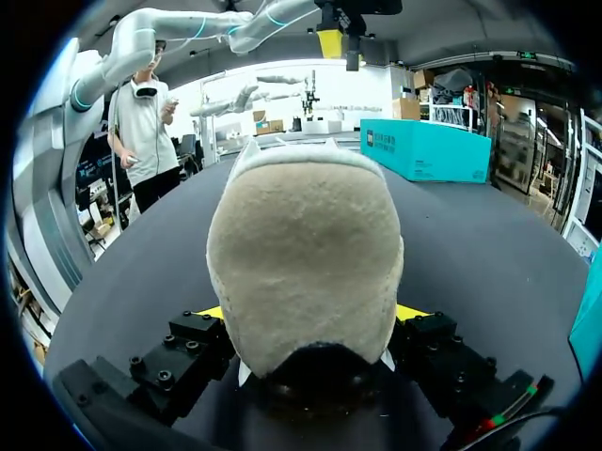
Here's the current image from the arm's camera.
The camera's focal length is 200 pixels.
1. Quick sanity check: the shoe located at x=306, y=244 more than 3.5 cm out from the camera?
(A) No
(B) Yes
(B)
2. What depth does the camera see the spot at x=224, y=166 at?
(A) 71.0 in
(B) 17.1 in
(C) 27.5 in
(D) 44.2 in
(C)
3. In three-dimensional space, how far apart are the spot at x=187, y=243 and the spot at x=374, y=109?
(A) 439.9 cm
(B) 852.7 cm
(A)
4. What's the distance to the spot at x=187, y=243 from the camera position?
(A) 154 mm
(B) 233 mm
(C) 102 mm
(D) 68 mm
(B)
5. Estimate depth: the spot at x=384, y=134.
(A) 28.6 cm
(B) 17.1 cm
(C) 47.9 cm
(C)
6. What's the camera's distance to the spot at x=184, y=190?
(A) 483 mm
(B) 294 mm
(A)
